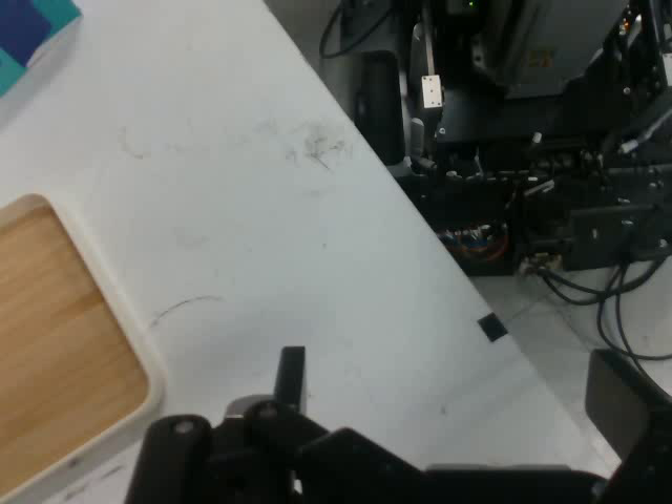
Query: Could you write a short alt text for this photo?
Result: A robot gripper's view of a scuffed white table with a wood-toned tray, beside dark machinery and cables.
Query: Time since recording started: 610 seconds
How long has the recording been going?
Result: The recording has been going for 610 seconds.
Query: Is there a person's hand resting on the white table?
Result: No, there isn't.
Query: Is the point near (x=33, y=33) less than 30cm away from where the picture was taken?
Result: no
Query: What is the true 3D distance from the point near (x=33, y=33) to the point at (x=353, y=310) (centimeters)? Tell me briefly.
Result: Roughly 33.5cm.
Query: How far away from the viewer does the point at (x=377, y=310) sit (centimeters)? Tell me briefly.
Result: 45.6cm from the camera.
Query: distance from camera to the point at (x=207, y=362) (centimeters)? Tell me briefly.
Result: 45.5cm, roughly.
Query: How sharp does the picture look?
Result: A little soft and grainy.
